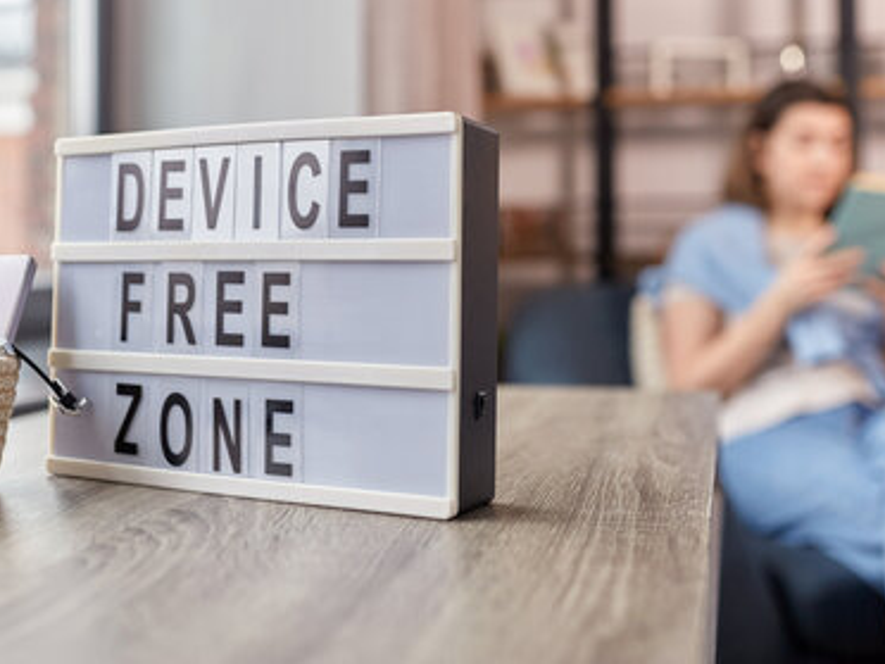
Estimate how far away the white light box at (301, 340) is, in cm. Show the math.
Opposite edges: (52, 314), (496, 314)
Actual span ≈ 26.6 cm
Span in the image = 496 − 52 = 444 px
Focal length ≈ 1170 px
Depth = focal length × actual span ÷ span in the image = 1170 × 26.6 ÷ 444 = 70.1 cm
